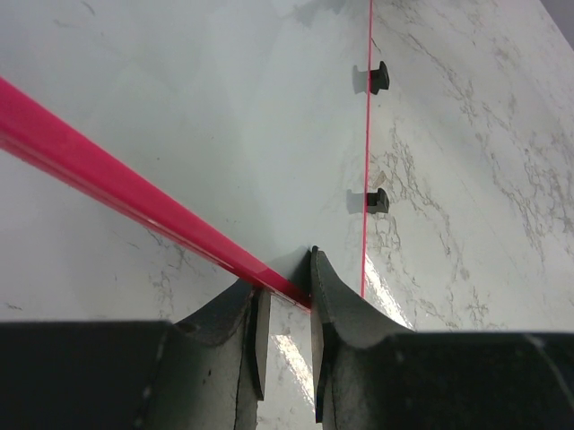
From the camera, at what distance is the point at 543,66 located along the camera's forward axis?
59.9 cm

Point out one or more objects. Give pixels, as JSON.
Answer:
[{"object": "whiteboard", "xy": [224, 116]}]

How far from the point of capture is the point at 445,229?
14.72 inches

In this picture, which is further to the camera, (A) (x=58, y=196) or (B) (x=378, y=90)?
(B) (x=378, y=90)

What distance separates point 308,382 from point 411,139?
27.8 cm

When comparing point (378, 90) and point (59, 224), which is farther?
point (378, 90)

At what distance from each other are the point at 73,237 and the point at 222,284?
10.3cm

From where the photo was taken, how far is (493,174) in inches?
17.37

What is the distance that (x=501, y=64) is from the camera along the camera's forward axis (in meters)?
0.538

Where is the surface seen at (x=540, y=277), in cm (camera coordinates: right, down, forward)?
(29.9, 7.3, 41.9)

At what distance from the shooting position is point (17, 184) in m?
0.222

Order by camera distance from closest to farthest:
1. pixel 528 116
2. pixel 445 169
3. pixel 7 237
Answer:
pixel 7 237, pixel 445 169, pixel 528 116

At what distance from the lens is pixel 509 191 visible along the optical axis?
44.5 cm

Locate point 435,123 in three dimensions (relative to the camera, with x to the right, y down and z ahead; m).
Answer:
(0.173, -0.113, 0.423)

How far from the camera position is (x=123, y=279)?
231 mm

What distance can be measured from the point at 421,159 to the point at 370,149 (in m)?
0.070

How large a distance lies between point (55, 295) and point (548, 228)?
542 mm

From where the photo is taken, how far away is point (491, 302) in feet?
1.217
